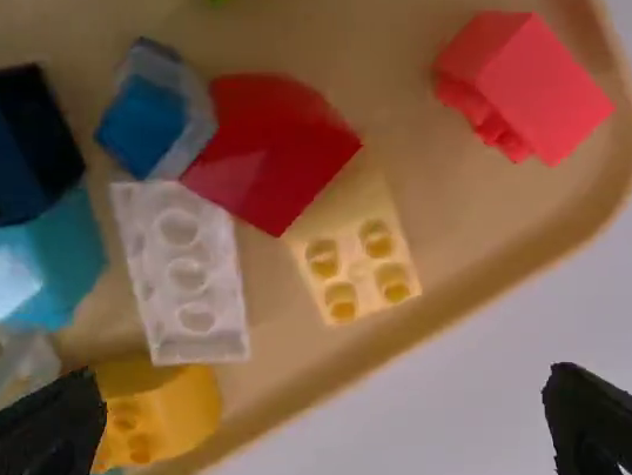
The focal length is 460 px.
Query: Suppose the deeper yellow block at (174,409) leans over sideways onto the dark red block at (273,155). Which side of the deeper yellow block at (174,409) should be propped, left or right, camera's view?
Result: right
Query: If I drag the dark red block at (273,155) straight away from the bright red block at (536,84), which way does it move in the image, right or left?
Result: left
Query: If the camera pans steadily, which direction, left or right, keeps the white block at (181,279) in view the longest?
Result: left
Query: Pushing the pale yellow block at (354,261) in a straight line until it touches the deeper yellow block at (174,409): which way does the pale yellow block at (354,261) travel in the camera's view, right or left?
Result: left
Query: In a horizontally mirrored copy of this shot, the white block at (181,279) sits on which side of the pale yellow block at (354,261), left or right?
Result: right
